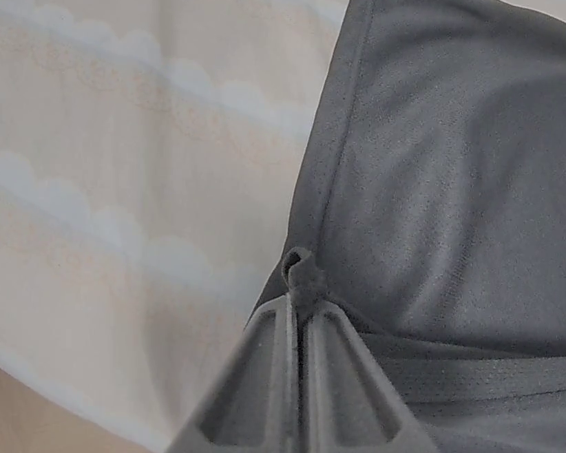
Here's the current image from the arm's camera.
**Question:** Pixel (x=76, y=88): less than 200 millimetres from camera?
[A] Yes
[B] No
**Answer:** A

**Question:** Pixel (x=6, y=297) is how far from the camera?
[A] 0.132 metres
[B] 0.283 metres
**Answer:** A

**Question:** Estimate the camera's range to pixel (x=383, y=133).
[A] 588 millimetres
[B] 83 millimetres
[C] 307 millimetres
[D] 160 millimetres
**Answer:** D

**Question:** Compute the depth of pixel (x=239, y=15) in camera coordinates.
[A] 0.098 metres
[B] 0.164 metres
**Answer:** B

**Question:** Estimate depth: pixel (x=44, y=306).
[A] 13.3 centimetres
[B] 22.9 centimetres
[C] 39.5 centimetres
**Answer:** A

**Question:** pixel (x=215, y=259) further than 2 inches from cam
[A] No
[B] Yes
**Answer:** B

